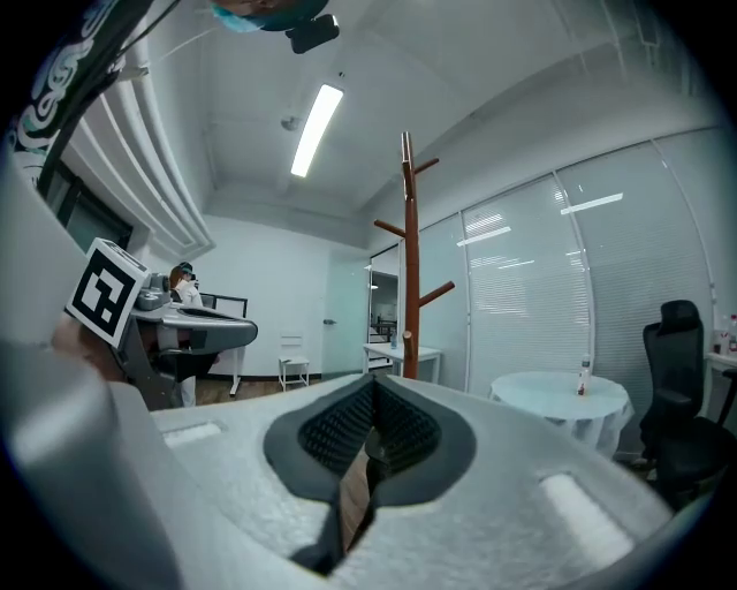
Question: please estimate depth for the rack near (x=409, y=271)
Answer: 0.40 m

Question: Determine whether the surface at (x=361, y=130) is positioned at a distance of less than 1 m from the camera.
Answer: no

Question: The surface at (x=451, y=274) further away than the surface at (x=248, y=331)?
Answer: yes

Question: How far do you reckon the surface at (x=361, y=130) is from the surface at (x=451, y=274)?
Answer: 2.14 m

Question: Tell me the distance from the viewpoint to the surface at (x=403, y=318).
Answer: 2.50 m

